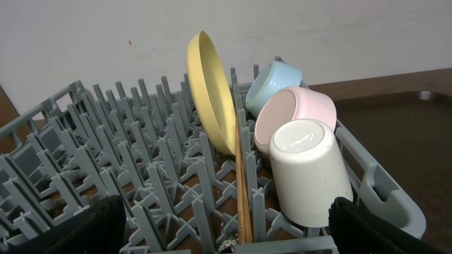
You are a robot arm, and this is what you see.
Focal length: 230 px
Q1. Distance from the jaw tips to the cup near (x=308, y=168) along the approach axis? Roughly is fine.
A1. 0.08 metres.

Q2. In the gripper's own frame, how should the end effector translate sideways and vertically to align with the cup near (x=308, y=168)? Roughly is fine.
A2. Right 0.07 metres, down 0.04 metres.

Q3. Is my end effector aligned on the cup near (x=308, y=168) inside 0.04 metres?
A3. No

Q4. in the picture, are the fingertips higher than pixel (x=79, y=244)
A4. Yes.

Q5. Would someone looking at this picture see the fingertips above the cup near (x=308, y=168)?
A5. No.

